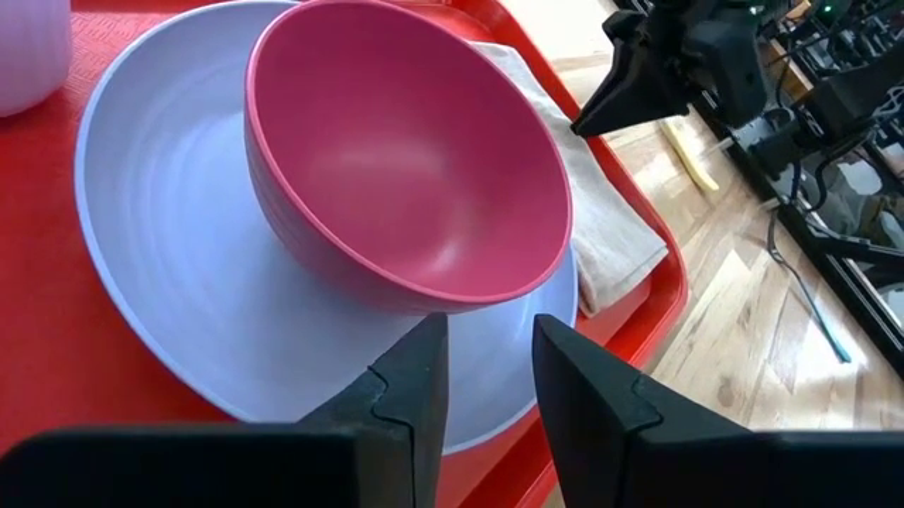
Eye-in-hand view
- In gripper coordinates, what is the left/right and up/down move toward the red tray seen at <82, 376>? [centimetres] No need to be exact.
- left 14 centimetres; down 4 centimetres
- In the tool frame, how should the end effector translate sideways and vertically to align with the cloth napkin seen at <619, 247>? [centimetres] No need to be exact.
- right 12 centimetres; down 6 centimetres
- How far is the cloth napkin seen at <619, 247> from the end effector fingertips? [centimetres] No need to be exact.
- ~28 centimetres
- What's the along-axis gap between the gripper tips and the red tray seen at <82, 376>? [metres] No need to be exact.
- ~0.04 metres
